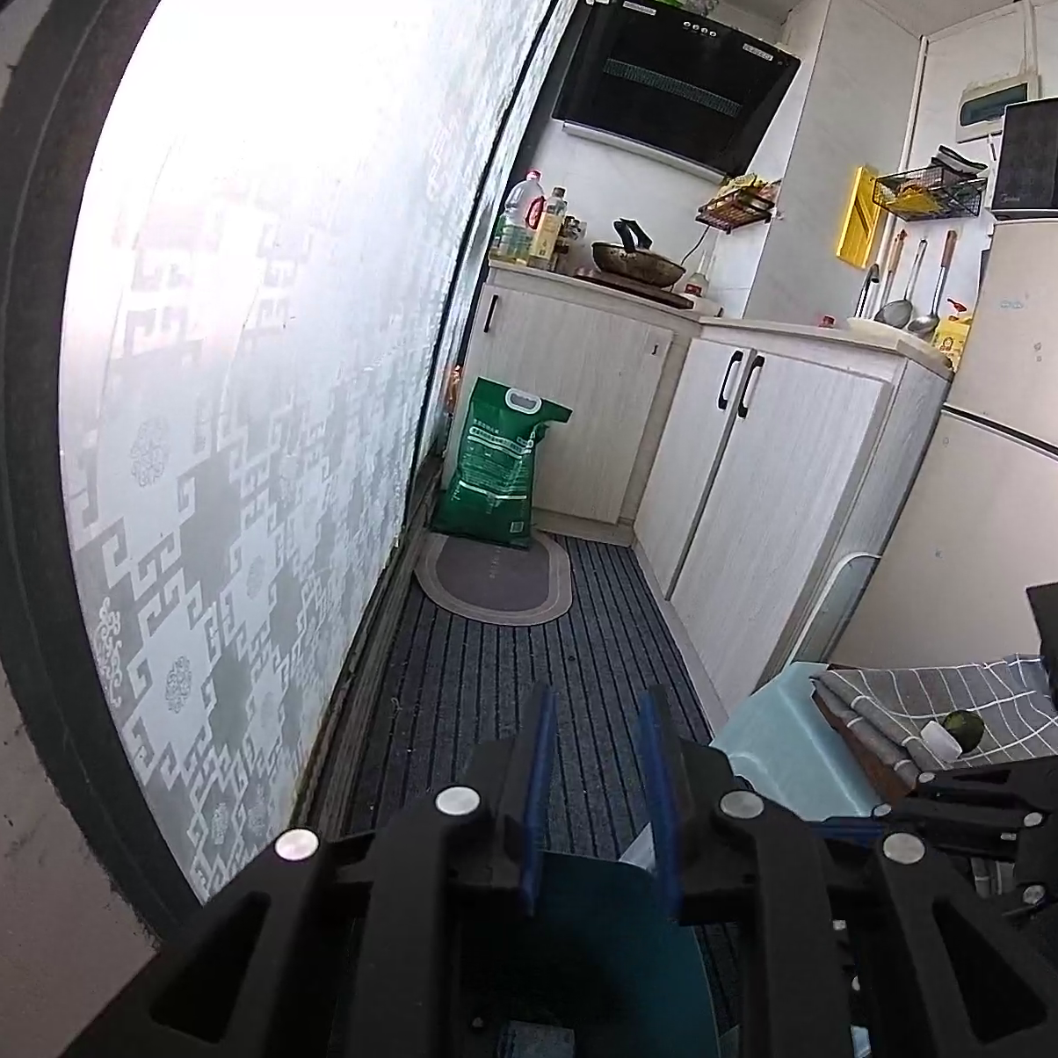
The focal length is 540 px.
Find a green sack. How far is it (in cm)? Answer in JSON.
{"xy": [486, 502], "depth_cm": 136.0}
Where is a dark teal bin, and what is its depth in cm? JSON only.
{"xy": [598, 966], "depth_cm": 37.3}
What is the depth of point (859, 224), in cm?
125.7
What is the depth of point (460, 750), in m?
0.755
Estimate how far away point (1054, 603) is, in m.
0.107
